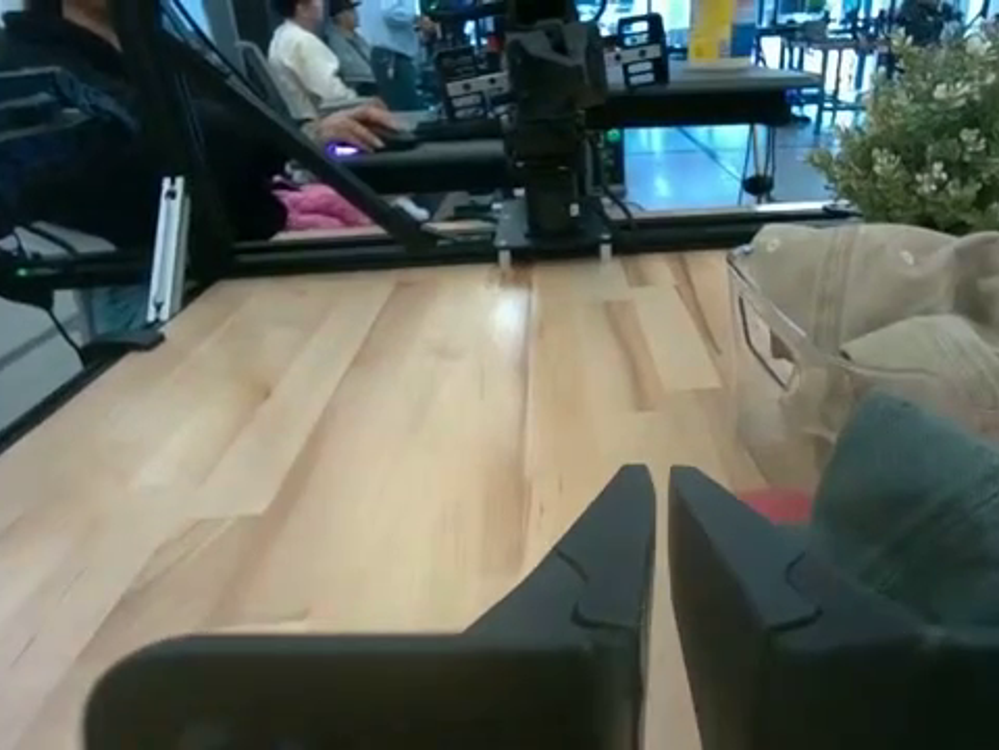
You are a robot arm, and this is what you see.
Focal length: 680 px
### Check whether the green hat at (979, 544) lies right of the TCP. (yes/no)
Yes.

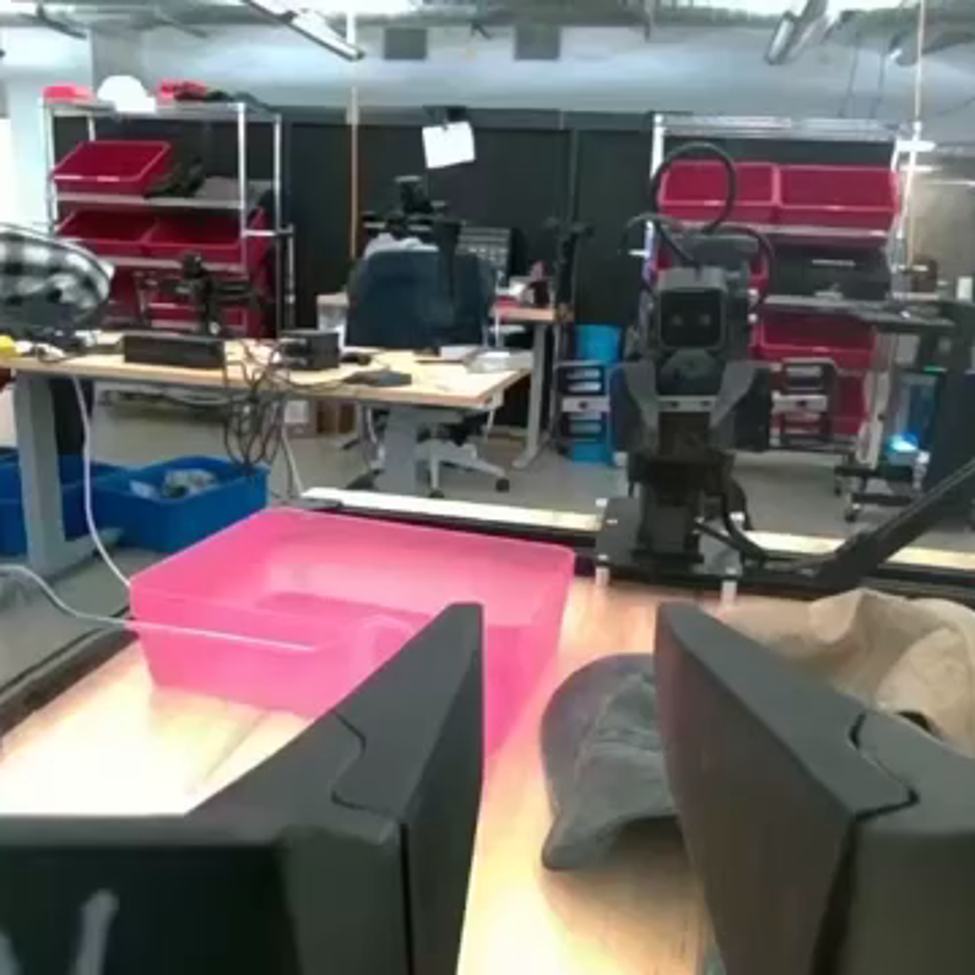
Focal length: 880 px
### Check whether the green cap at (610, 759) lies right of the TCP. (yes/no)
Yes.

